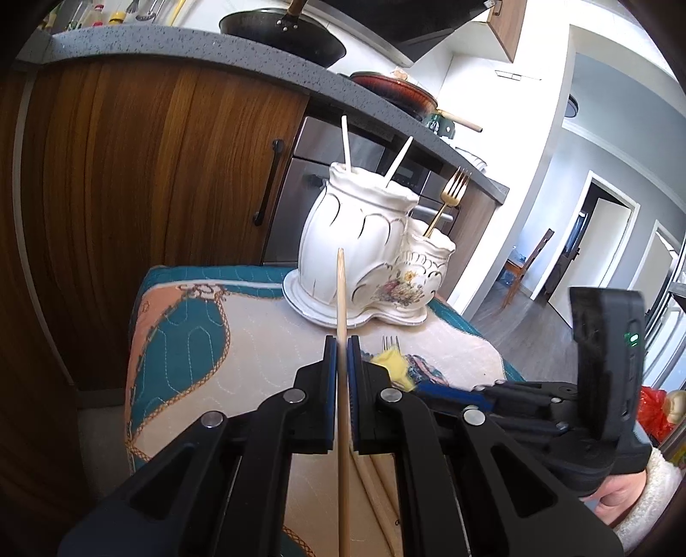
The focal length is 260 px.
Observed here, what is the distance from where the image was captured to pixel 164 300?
0.21 meters

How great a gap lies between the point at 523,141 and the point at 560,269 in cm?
338.3

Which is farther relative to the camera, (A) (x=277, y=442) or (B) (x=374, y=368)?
(B) (x=374, y=368)

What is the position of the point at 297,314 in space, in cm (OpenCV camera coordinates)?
(-4.3, 3.4, 26.8)

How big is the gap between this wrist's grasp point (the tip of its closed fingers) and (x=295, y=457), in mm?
85

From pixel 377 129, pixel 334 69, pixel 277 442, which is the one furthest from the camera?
pixel 334 69

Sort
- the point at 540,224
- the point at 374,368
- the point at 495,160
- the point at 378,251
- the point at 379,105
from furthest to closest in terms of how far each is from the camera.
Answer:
the point at 540,224 → the point at 495,160 → the point at 379,105 → the point at 378,251 → the point at 374,368

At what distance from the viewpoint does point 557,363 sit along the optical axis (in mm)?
1617

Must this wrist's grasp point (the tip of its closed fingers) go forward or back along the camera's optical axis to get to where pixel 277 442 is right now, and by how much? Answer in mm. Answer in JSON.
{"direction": "back", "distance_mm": 73}

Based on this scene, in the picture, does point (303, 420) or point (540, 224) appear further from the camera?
point (540, 224)

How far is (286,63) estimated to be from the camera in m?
0.27

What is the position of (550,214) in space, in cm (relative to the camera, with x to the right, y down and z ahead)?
(276.3, -88.3, 255.8)

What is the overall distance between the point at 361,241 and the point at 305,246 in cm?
5.4

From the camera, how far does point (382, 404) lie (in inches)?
2.98

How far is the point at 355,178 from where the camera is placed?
7.65 inches

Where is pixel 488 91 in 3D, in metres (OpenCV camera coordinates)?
(0.764, -0.976, 0.929)

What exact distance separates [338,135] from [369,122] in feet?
0.69

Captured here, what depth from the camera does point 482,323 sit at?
5.532 feet

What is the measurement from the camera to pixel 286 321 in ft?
0.83

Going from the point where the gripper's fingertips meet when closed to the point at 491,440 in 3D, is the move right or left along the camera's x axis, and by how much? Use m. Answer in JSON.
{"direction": "right", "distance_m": 0.042}

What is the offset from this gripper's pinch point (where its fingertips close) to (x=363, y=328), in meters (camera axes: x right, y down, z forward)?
(0.027, 0.017, 0.158)

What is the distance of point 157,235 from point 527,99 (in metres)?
1.50

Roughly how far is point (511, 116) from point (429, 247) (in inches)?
48.19

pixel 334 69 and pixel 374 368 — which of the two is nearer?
pixel 374 368

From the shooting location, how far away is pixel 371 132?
23.29 inches

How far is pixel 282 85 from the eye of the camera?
0.31m

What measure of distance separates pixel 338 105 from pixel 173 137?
27.9 cm
